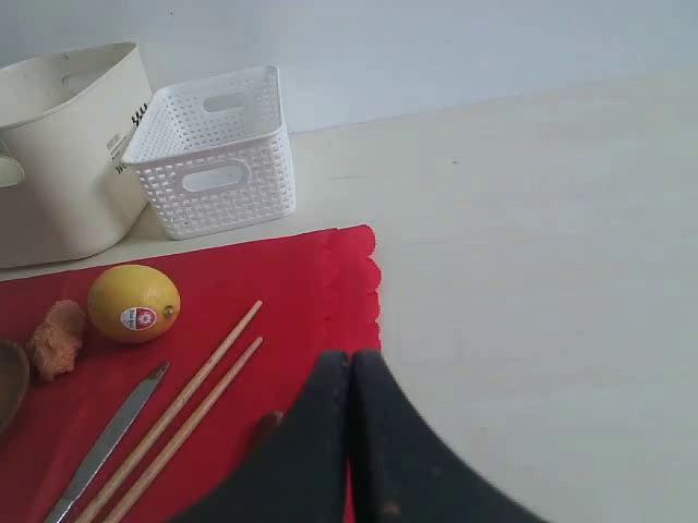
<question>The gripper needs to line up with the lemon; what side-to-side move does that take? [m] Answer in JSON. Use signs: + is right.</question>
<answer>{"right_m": -0.146}</answer>
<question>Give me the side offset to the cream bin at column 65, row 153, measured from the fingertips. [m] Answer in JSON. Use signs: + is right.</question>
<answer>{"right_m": -0.237}</answer>
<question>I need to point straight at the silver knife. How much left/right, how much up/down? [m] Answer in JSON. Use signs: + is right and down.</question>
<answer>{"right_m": -0.149, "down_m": 0.159}</answer>
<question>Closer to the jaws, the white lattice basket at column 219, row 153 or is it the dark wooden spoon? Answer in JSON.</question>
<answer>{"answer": "dark wooden spoon"}</answer>
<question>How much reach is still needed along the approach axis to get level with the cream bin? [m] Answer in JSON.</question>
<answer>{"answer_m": 0.361}</answer>
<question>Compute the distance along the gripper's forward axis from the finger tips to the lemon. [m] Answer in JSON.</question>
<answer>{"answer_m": 0.235}</answer>
